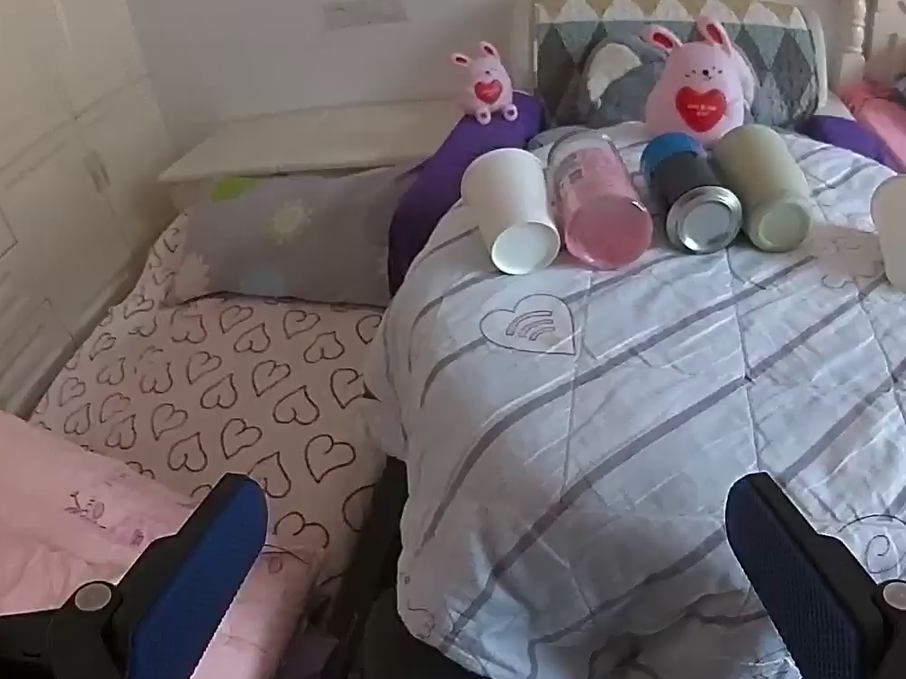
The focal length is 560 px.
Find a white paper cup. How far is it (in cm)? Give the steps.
Pixel: (510, 222)
Endpoints: (473, 221), (548, 203)
Size in the image = sqrt((548 - 473)^2 + (221 - 203)^2) = 77 px
Actual size: about 5.7 cm
Depth = focal length * actual size / size in the image = 560 * 5.7 / 77 = 41.5 cm
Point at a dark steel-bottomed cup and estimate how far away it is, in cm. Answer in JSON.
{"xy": [695, 200], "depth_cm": 38.9}
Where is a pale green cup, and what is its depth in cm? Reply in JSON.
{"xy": [766, 191], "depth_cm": 38.6}
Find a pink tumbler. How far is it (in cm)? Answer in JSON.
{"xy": [600, 204], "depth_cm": 38.4}
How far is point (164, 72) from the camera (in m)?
1.578
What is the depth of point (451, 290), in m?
0.408
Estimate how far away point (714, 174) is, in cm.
40.2
